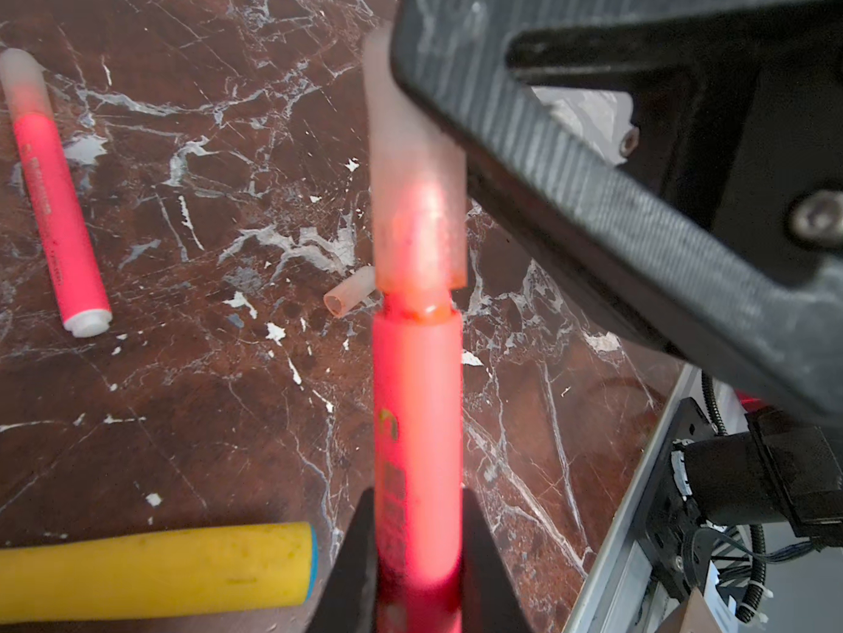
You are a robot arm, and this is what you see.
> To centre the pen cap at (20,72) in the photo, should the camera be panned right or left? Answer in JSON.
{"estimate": "left"}
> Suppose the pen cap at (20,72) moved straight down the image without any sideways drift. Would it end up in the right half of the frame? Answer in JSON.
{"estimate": "no"}
